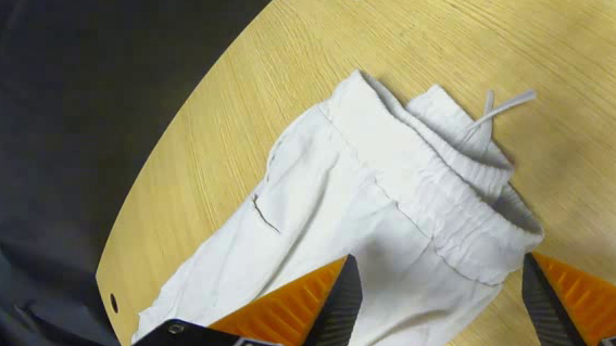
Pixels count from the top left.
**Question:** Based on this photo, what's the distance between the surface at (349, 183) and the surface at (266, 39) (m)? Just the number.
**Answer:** 0.275

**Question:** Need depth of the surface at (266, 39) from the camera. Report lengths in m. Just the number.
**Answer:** 0.409

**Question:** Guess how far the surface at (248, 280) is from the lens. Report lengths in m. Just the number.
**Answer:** 0.287

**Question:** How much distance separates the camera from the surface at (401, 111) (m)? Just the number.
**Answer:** 0.208

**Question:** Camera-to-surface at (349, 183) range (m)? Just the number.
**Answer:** 0.233

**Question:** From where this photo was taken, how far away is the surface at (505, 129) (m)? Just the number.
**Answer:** 0.186

